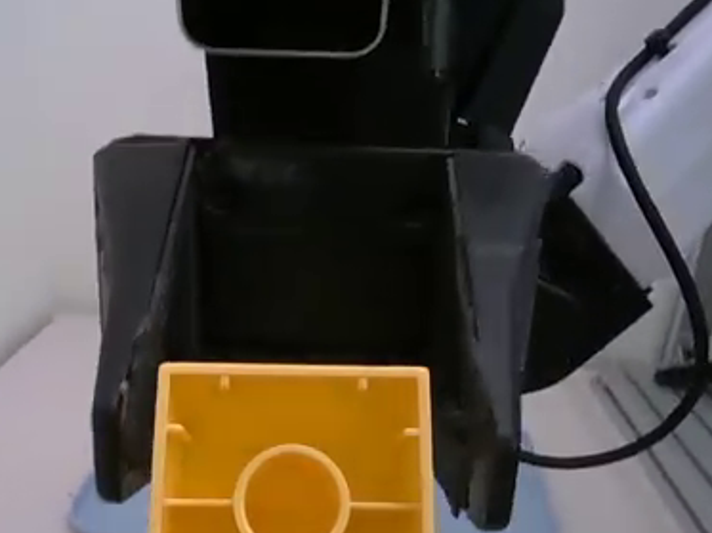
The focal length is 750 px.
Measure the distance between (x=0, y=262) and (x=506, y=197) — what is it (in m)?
0.794

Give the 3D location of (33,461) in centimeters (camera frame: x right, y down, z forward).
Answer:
(-28.2, 17.0, 61.6)

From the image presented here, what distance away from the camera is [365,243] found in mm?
167

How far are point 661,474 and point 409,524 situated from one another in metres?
0.711

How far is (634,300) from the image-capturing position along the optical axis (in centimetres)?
26.3

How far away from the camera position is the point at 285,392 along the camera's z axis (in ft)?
0.280

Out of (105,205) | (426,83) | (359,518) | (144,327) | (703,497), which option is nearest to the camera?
(359,518)

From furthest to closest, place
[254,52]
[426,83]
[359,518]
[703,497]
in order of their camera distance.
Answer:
[703,497], [426,83], [254,52], [359,518]

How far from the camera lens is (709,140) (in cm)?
26.4

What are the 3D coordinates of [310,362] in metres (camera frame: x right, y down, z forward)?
(-0.011, 0.023, 0.175)

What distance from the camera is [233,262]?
0.545 feet

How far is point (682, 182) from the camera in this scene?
0.265 metres

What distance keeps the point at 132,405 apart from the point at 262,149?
0.077 m

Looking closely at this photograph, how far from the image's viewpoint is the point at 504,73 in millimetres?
246

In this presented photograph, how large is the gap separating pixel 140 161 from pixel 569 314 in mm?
159

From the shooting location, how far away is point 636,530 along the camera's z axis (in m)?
0.638

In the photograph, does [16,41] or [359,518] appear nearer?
[359,518]

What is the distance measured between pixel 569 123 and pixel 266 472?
232 millimetres

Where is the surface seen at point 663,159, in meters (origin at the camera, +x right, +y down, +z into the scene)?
(0.102, -0.035, 0.262)

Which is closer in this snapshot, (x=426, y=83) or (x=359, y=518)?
(x=359, y=518)

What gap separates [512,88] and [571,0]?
2.048 ft

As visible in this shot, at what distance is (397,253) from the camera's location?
0.168 m

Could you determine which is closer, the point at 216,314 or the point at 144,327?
the point at 144,327
